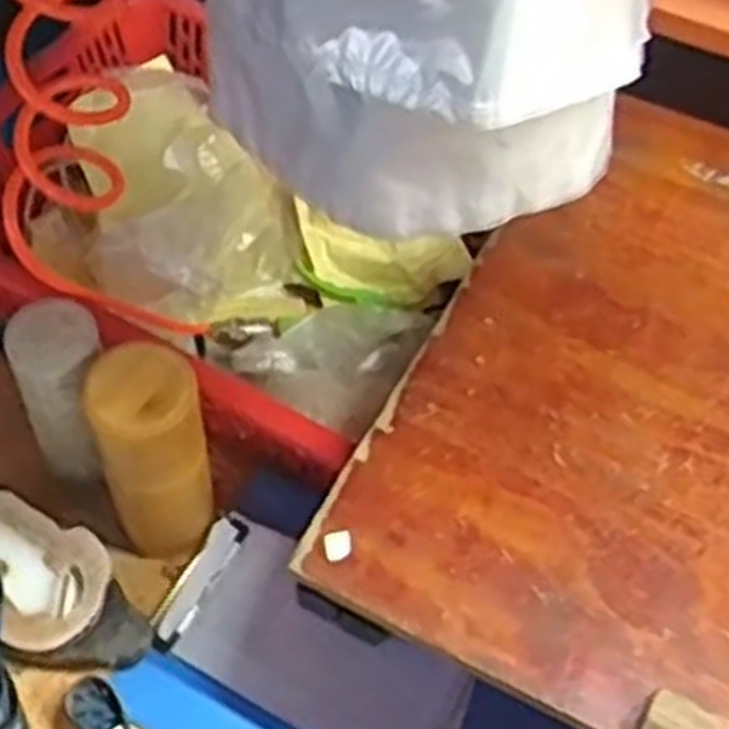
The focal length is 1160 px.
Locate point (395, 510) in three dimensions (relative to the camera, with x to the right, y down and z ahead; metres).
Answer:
(0.019, 0.091, 0.725)

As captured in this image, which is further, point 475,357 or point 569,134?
point 475,357

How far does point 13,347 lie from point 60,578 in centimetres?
17.9

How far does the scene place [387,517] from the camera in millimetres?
723

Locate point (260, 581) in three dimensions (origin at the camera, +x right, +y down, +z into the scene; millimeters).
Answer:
(-82, 169, 902)

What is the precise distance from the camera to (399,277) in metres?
1.047

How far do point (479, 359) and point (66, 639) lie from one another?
0.357 metres

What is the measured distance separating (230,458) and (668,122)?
446 millimetres

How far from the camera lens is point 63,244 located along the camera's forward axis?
3.348 feet

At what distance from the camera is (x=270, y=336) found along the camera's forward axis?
962 mm

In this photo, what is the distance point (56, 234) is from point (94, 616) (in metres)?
0.358

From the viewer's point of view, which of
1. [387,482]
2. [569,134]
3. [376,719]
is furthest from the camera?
[376,719]

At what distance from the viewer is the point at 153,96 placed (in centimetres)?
102.3

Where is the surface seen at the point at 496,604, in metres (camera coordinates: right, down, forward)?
(0.077, 0.140, 0.687)

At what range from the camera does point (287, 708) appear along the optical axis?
33.46 inches

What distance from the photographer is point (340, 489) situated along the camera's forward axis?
2.401ft

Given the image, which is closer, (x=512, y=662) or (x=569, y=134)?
(x=569, y=134)

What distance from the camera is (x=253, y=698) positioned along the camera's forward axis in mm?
856

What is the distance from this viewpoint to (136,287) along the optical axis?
90.8 cm

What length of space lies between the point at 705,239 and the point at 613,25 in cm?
39.9

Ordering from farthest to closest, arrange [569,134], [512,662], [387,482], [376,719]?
[376,719] → [387,482] → [512,662] → [569,134]

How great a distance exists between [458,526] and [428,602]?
0.175 feet

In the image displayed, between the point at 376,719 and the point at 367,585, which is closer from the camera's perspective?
the point at 367,585
